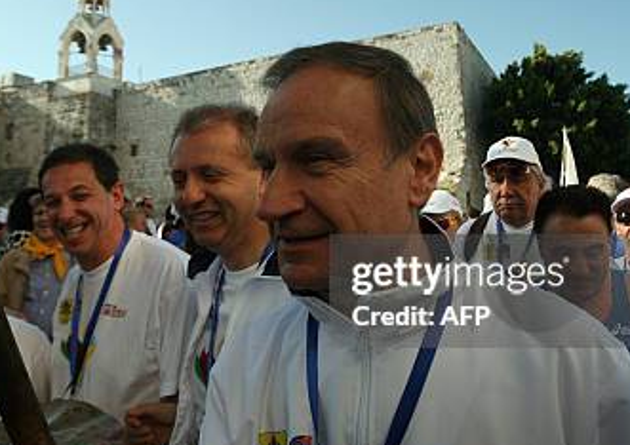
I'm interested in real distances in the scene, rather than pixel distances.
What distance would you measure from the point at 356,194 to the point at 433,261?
11.1 inches

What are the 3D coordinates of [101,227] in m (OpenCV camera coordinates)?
(-1.13, 0.03, 3.32)

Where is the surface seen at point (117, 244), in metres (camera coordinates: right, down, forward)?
(-1.05, 0.12, 3.36)

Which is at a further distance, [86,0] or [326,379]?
[86,0]

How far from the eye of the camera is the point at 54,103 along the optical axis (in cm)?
3548

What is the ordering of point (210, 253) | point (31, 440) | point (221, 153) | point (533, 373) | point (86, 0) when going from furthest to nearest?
point (86, 0) > point (210, 253) > point (221, 153) > point (533, 373) > point (31, 440)

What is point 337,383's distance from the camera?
160 centimetres

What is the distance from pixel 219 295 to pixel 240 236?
27cm

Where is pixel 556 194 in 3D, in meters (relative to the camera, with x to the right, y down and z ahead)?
(1.19, -0.15, 3.43)

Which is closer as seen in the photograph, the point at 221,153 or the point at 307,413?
the point at 307,413

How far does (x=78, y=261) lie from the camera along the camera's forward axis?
3.32 m

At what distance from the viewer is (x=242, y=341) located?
6.15 ft

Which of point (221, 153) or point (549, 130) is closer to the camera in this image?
point (221, 153)

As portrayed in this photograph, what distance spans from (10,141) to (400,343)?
130 ft

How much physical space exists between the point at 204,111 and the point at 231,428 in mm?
1641

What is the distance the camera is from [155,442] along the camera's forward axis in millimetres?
2823

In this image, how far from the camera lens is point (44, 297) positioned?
5.03 metres

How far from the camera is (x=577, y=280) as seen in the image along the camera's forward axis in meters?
3.17

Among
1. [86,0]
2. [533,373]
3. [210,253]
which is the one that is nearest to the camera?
[533,373]

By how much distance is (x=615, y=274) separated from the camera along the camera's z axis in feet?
11.2

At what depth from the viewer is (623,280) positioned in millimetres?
3414

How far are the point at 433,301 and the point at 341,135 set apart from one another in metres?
0.45

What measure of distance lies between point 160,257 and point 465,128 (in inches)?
1019
